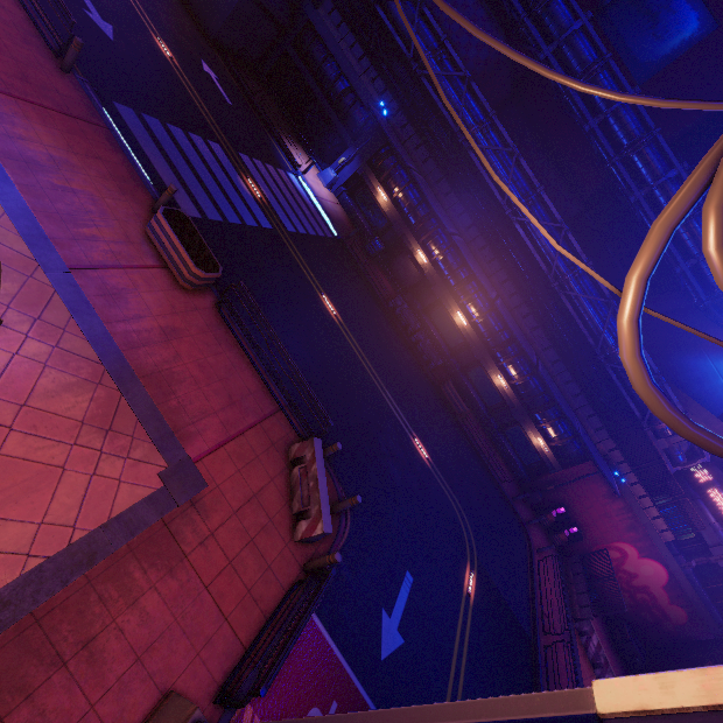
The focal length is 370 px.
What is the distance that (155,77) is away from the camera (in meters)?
15.6

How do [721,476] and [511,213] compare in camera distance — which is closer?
[511,213]

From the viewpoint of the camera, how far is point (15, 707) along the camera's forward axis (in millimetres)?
4656

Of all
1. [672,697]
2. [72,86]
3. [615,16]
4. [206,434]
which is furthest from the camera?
[615,16]

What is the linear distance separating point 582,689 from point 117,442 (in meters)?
7.69

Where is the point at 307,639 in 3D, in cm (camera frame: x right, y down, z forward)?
(-120, 619, 831)

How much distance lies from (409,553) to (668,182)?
2489 centimetres

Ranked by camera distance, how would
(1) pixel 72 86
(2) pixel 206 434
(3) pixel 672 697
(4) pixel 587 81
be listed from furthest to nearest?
1. (4) pixel 587 81
2. (1) pixel 72 86
3. (2) pixel 206 434
4. (3) pixel 672 697

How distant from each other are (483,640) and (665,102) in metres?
16.3

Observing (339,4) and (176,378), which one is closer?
(176,378)

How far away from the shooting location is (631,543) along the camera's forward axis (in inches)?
969

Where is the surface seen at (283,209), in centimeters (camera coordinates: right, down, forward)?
(-395, -776, 1906)

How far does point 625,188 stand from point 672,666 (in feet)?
101

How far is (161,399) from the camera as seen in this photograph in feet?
27.1

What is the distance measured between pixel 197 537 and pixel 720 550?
3080 cm

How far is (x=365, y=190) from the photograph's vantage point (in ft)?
87.1

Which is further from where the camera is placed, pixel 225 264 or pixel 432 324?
pixel 432 324

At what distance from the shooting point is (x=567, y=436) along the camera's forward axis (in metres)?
24.9

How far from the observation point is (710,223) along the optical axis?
10.4 ft

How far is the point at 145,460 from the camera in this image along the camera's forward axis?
24.1 ft

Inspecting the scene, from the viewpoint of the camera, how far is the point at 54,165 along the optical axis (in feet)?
30.1

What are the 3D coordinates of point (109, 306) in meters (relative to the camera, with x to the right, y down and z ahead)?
(-5.67, -1.24, 8.42)

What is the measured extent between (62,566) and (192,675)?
279 cm
